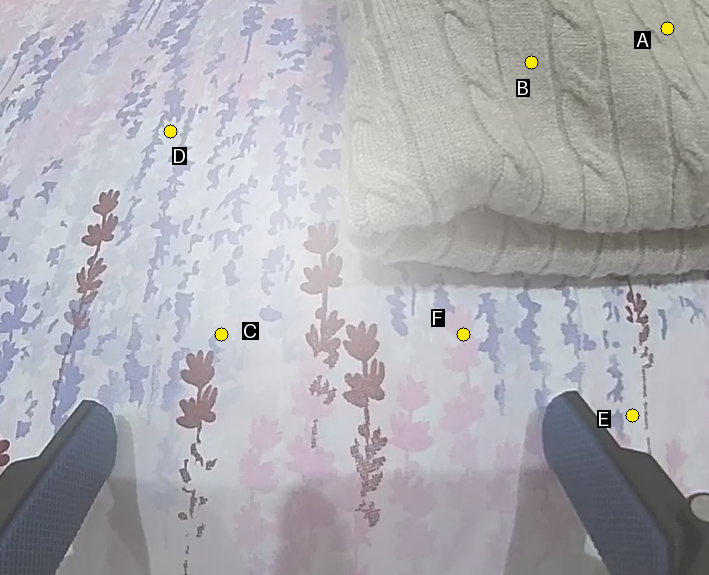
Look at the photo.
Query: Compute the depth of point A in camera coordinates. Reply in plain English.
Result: I'd say 11.5 centimeters.
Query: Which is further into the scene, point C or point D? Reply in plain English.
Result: Point D sits farther back.
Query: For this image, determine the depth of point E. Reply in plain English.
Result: That's 12.0 centimeters.
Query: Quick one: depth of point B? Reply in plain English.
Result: The camera is 11.3 centimeters from point B.
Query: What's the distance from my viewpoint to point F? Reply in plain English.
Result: Somewhere near 12.9 centimeters.
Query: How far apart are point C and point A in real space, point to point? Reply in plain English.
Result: Close to 15.3 centimeters.
